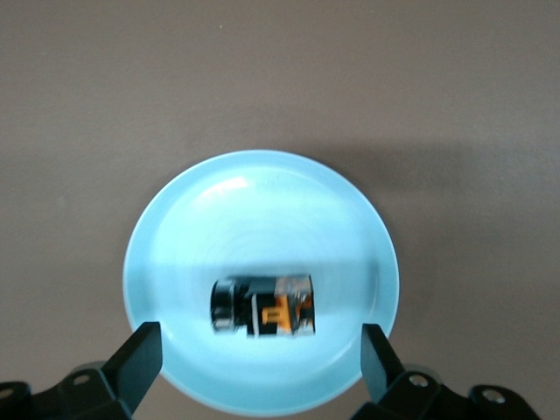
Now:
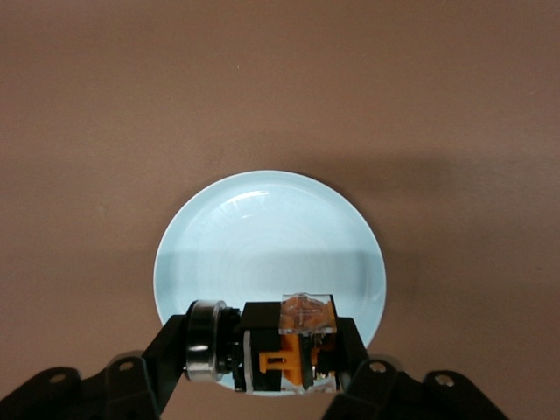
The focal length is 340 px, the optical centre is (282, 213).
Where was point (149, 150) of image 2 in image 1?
[116, 129]
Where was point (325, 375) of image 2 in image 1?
moved
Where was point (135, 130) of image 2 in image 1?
[98, 105]
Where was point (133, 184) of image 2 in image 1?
[98, 169]
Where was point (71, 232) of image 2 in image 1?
[26, 228]
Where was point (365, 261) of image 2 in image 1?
[374, 255]
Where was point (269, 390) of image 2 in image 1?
moved
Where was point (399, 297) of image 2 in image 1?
[413, 297]
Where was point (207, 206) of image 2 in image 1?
[187, 194]
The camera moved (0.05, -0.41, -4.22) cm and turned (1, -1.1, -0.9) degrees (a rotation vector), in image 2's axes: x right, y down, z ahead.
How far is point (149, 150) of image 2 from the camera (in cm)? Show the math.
Same point in image 1: (116, 129)
Lens distortion: small
Without the rotation = (116, 129) rotated by (-1, 1.1, 0.9) degrees = (126, 133)
Shift in x = 126 - 149 = -23 px
Pixels from centre = 126 - 282 = -156 px
Depth = (focal length × move right - pixels from centre × move ahead) / shift = (340 × 0.05 - (-156) × (-4.22)) / (-23) = (17 - 658.32) / (-23) = -641.32 / (-23) = 27.9 cm
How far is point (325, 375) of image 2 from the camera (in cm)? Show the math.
Same point in image 1: it moved, so can't triangulate
Depth by eye ≈ 13.5 cm
